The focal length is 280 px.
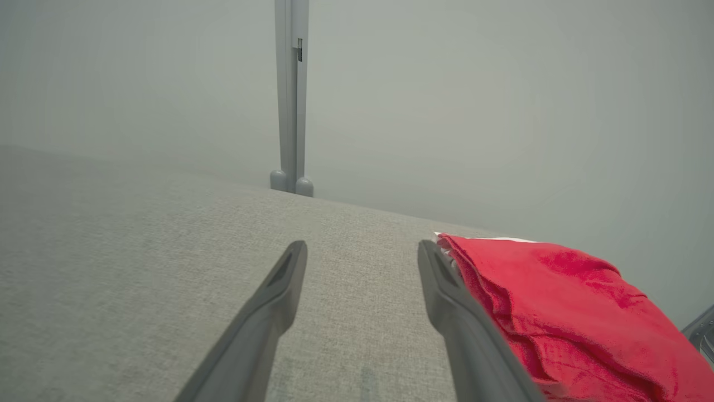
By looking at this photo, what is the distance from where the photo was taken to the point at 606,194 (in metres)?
0.507

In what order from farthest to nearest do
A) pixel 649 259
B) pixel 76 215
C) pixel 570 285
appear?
1. pixel 649 259
2. pixel 76 215
3. pixel 570 285

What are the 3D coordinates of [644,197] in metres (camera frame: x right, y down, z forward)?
(0.535, -0.048, 0.493)

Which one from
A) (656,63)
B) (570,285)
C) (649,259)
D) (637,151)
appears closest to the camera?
(570,285)

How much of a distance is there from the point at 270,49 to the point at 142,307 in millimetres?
504

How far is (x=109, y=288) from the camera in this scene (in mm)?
173

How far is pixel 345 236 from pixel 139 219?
179 mm

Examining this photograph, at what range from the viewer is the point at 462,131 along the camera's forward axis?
0.505m

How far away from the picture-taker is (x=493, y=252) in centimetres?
20.9

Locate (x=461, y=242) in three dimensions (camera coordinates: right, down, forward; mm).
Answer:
(84, 15, 223)

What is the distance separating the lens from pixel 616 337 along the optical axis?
149 millimetres

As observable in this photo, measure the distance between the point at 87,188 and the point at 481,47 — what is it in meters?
0.548

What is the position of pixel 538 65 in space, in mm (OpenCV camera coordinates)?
(285, -250, 425)

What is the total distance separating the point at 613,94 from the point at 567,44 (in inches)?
4.43

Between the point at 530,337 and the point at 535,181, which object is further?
the point at 535,181

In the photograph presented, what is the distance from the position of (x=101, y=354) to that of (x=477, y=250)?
0.788ft

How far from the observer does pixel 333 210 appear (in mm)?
306

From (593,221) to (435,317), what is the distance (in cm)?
63.8

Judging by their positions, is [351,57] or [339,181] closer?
[351,57]

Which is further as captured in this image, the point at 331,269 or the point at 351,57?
the point at 351,57

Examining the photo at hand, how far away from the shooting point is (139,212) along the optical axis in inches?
9.51

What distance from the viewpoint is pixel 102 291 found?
0.170 m

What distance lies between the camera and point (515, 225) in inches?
23.02
